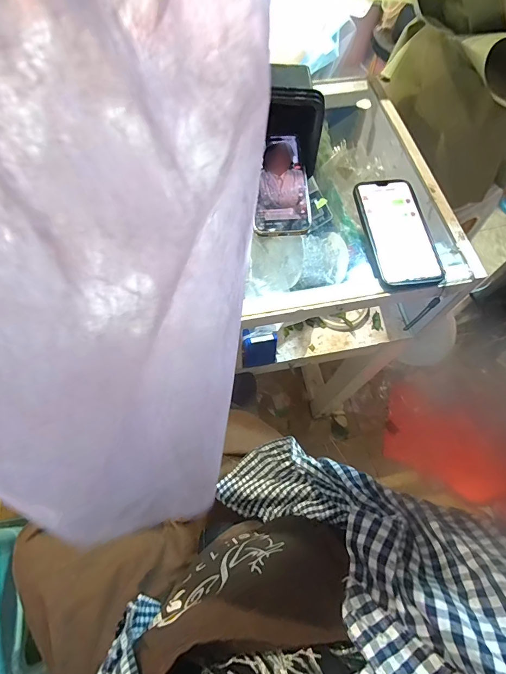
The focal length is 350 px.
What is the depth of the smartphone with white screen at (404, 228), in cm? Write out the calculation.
Edge pixels: (378, 180), (414, 287)
Real size: about 13.9 cm
Apparent size = sqrt((414 - 378)^2 + (287 - 180)^2) = 113 px
Distance = focal length * real size / apparent size = 350 * 13.9 / 113 = 43.1 cm
